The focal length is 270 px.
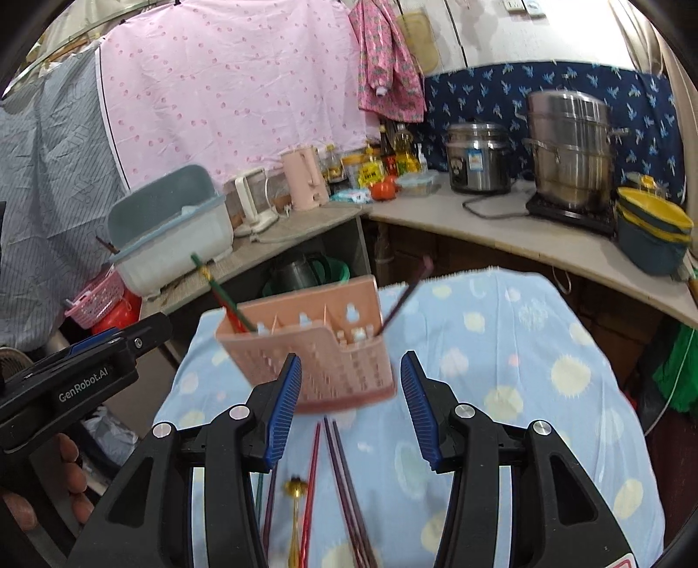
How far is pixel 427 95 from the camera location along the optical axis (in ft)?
3.288

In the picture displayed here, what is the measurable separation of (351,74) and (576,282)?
1291mm

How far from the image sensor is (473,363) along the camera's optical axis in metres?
0.334

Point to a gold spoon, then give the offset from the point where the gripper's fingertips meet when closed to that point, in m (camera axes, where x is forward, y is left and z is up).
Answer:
(295, 515), offset (0.087, 0.061, -0.203)

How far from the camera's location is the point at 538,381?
0.274m

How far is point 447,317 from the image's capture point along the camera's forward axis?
409mm

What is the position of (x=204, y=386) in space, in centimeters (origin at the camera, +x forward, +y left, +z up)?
(40.5, 25.7, -16.2)

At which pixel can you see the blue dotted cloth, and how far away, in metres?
[502,372], 0.307 metres

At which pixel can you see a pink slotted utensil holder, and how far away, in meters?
(322, 362), 0.284 meters

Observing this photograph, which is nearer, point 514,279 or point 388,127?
point 514,279

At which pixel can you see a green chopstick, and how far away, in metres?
(226, 301), 0.310 metres

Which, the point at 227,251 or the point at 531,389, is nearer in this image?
the point at 531,389

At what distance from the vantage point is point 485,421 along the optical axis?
0.228 ft

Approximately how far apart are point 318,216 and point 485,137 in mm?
645

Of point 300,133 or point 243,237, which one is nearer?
point 243,237

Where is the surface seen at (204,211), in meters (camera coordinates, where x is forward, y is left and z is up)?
(0.655, 0.411, 0.232)

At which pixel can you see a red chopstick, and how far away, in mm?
(311, 489), 242 mm

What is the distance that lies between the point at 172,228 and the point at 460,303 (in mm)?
722

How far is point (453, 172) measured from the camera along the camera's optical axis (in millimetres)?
857

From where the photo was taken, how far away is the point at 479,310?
1.309ft

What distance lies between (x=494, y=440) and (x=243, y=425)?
0.242 ft

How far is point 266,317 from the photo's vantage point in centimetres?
32.8
